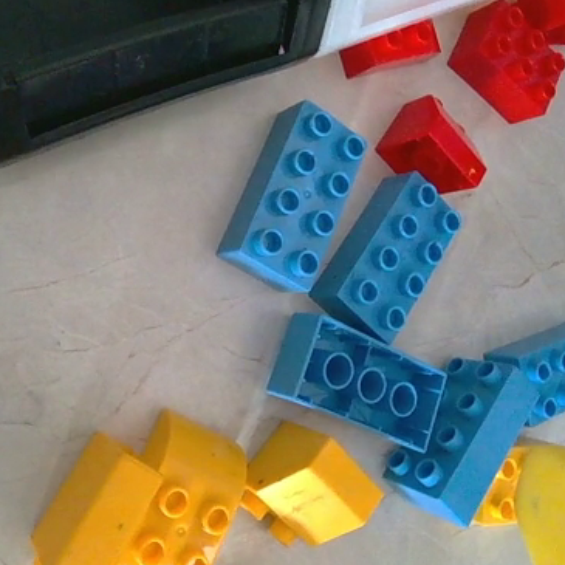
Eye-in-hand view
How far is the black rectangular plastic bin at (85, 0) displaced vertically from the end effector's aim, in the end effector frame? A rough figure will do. up: 6 cm
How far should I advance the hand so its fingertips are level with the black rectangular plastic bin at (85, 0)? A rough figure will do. 15 cm
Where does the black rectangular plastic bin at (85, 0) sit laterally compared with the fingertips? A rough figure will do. left: 5 cm
